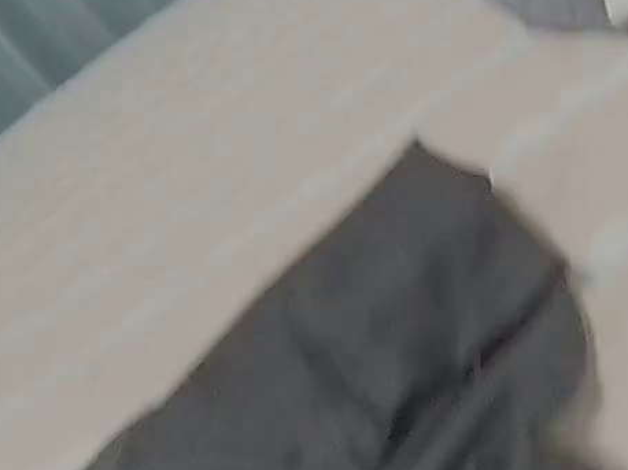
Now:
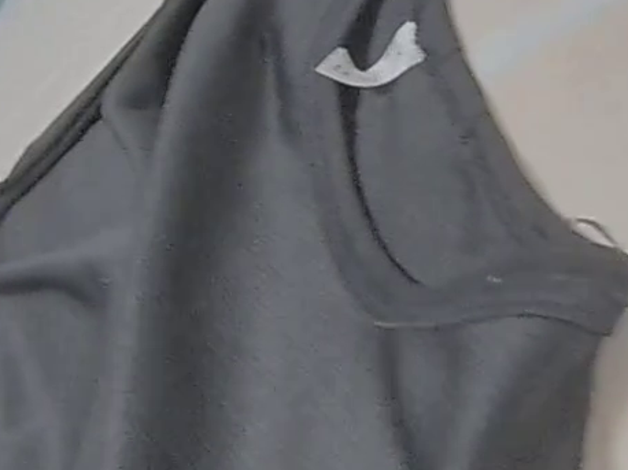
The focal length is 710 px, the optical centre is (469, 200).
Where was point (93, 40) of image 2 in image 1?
out of view
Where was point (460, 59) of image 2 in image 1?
out of view
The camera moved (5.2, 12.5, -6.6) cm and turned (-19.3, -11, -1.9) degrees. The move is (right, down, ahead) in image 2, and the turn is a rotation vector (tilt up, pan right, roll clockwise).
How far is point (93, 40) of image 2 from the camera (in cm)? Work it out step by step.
In image 1: out of view, so can't triangulate
Estimated depth: about 45.3 cm
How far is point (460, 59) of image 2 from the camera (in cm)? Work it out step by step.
In image 1: out of view, so can't triangulate
Estimated depth: about 17.4 cm
